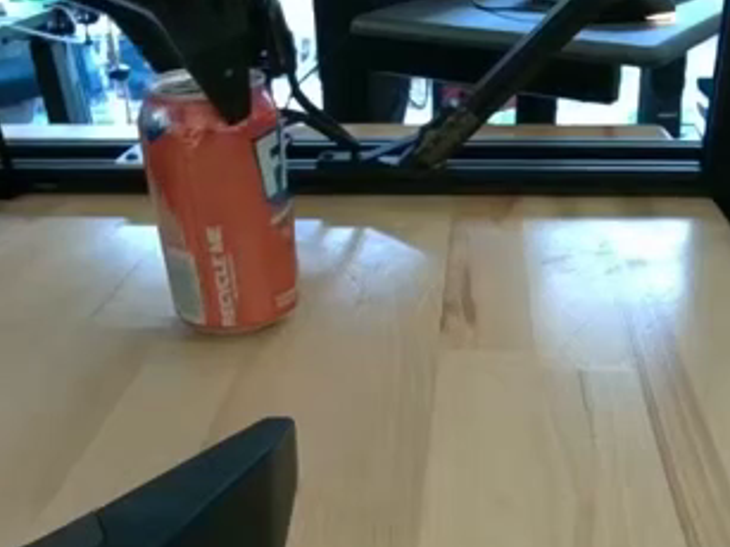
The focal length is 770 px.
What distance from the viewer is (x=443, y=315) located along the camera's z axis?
409 millimetres

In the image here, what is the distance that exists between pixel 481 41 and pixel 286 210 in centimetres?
46.4

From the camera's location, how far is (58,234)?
0.537 m

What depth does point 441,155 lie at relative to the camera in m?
0.553

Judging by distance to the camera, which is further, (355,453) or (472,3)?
(472,3)

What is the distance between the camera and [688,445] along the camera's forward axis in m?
0.302

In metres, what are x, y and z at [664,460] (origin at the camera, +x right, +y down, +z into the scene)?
(0.121, 0.075, 0.295)

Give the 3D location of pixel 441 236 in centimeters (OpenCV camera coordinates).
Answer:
(5.1, -2.4, 50.1)

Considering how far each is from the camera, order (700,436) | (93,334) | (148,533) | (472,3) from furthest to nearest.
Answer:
(472,3), (93,334), (700,436), (148,533)

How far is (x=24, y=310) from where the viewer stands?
444mm

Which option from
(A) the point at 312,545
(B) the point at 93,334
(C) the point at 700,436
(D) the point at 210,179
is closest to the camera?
(A) the point at 312,545

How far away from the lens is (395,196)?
0.566m

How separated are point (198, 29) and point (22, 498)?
19.5cm

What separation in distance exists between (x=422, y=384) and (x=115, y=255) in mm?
240

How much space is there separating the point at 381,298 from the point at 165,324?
0.115 metres

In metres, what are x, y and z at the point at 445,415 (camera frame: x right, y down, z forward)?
(0.036, 0.062, 0.332)

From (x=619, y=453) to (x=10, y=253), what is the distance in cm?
39.8

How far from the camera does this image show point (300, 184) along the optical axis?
576 mm

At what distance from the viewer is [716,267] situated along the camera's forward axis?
1.452 ft

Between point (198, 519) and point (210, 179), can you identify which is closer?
point (198, 519)

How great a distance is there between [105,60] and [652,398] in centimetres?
230.7

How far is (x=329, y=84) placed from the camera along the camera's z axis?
0.928 meters

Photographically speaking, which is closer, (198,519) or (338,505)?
(198,519)
